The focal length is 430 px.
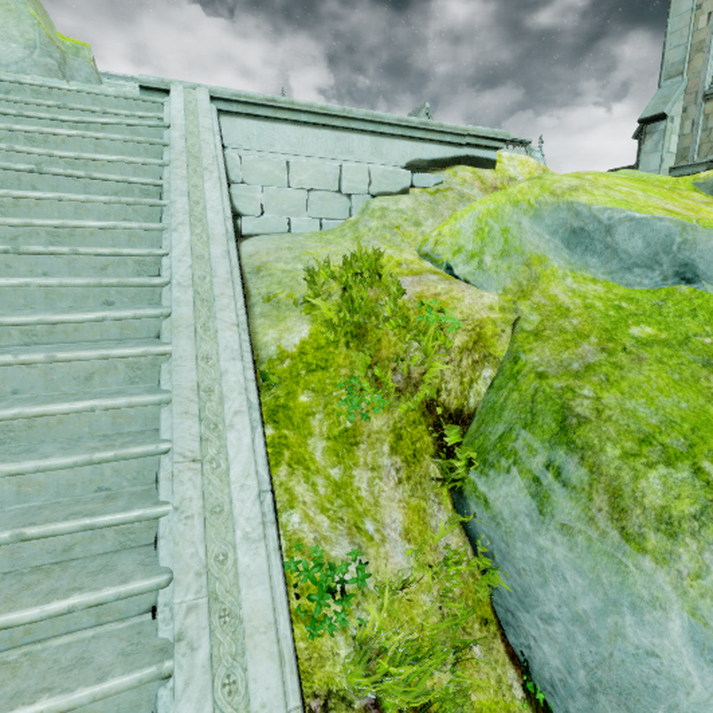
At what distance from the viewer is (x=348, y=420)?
13.0 ft

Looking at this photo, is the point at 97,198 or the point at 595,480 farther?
the point at 97,198

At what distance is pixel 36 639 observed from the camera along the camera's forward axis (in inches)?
92.0

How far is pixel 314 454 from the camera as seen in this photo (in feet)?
12.4

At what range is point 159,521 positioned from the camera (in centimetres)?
270

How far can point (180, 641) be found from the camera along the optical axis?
7.26 feet

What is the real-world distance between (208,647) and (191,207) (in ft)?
12.4

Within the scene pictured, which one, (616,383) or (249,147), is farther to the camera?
(249,147)

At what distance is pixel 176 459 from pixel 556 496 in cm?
279

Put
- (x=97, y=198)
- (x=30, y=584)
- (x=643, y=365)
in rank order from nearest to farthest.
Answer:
(x=30, y=584) → (x=643, y=365) → (x=97, y=198)

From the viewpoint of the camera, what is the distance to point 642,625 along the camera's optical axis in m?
2.78

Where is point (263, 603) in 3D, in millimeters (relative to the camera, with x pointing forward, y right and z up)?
(2381, -489, -1317)

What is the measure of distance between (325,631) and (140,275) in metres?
3.32

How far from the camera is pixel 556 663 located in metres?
3.28

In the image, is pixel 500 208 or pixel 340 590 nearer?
pixel 340 590

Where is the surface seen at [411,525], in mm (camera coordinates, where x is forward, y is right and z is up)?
(3723, 482, -1441)

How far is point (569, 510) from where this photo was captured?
3229mm

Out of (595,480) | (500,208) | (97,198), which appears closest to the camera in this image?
(595,480)

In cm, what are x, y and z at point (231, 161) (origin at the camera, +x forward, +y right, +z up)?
(616, -178, 281)

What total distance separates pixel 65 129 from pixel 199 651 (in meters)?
5.34

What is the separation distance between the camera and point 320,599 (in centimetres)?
295

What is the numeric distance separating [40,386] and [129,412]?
68cm

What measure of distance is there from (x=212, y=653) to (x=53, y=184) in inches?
179
